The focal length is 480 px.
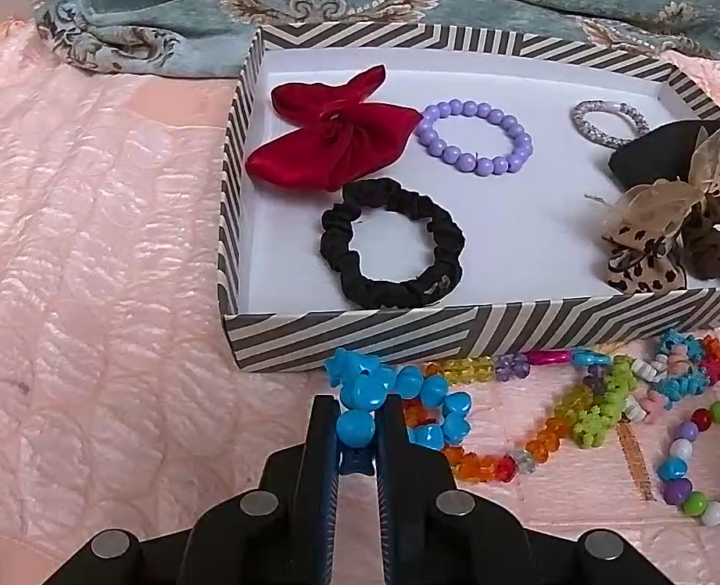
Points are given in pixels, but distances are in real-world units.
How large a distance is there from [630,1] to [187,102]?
420 mm

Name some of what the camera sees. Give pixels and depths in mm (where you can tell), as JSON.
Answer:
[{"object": "blue bracelet", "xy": [360, 385]}, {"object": "tray", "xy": [360, 336], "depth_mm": 150}]

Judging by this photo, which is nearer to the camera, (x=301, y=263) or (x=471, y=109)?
(x=301, y=263)

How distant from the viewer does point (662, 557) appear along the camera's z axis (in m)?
0.125

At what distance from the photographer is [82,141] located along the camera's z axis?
0.764 feet

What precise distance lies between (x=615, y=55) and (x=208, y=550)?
39.3 centimetres

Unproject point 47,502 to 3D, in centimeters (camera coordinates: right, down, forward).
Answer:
(-10.5, 7.1, 12.5)

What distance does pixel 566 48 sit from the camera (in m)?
0.298

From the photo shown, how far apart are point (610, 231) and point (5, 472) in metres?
0.269

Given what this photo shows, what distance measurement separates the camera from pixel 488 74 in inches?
12.20

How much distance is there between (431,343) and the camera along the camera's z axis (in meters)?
0.158

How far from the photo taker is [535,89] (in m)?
0.306

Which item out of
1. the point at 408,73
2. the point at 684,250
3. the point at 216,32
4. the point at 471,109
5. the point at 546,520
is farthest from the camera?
the point at 216,32

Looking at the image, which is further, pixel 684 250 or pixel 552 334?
pixel 684 250

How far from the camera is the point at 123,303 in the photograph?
0.592 feet

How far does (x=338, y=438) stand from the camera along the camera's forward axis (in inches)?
4.21

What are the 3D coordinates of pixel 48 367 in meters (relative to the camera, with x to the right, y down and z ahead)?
(-0.117, 0.028, 0.152)

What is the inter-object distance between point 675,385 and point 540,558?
13.8cm
